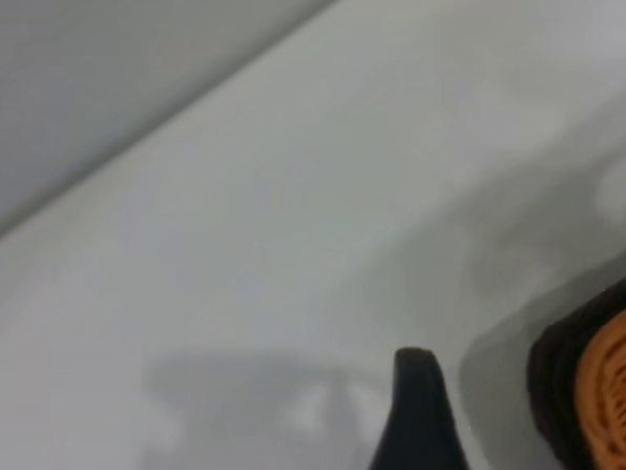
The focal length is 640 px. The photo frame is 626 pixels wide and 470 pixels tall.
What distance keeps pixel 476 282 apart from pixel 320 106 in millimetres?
173

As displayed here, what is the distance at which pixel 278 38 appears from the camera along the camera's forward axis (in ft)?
1.66

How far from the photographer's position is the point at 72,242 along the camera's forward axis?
45.1cm

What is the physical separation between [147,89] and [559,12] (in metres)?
0.33

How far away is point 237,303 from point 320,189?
4.00 inches

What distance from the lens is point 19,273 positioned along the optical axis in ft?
1.46

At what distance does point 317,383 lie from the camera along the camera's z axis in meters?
0.44

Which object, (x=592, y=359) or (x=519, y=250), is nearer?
(x=592, y=359)

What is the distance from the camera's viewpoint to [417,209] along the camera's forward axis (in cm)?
46.9

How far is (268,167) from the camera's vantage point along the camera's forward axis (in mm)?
470

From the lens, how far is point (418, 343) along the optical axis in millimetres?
446

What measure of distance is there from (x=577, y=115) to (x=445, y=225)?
0.14 metres

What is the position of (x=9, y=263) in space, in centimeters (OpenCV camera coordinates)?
(-20.5, 1.9, 44.5)

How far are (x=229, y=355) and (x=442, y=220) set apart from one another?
0.591ft

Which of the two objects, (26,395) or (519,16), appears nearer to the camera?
(26,395)

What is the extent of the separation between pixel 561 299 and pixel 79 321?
0.34 m

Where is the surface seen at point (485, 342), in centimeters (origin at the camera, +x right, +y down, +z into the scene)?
(12.1, 7.5, 44.8)

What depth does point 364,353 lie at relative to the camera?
0.44m

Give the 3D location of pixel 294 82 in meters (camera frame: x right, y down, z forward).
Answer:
(-0.014, -0.115, 0.488)

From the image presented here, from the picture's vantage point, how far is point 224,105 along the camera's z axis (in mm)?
482

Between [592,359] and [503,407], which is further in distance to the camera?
[503,407]
